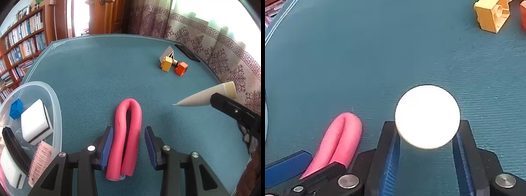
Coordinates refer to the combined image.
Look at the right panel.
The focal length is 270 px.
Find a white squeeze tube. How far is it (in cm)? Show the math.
Position in the image: (427, 123)
Edge pixels: (398, 102), (457, 131)
Apparent size = sqrt((457 - 398)**2 + (131 - 102)**2) = 66 px
True size ~ 2.8 cm
Depth = focal length * true size / apparent size = 270 * 2.8 / 66 = 11.5 cm
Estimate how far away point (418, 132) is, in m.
0.107
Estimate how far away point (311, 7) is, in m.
0.442
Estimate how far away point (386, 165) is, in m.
0.086
